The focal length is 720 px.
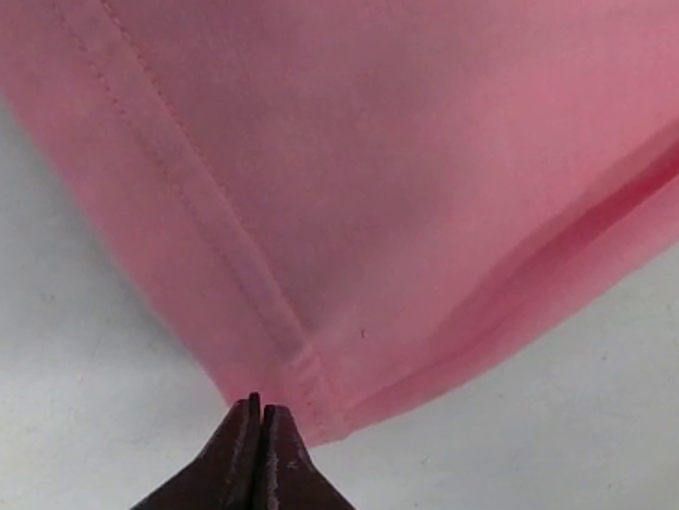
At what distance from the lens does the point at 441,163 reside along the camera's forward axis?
0.139 m

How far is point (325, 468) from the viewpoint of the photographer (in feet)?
0.609

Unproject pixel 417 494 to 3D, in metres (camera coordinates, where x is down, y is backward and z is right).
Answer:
(0.068, -0.202, 0.022)

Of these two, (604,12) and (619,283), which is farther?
(619,283)

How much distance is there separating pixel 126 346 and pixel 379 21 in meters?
0.080

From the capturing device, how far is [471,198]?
14.5 cm

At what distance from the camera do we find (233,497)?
9.0 centimetres

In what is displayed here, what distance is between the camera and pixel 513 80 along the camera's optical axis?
5.24 inches

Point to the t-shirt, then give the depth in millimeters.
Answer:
[445,126], 135 millimeters

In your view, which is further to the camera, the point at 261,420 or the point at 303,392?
the point at 303,392

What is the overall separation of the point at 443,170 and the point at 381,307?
3.3 centimetres

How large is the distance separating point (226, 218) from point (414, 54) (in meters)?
0.044

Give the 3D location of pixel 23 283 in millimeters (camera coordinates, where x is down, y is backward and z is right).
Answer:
(5, -133, -60)

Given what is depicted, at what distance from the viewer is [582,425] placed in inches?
7.88

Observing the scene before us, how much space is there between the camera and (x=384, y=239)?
146 millimetres

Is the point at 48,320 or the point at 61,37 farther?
the point at 48,320

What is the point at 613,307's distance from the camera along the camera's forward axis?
0.573 feet
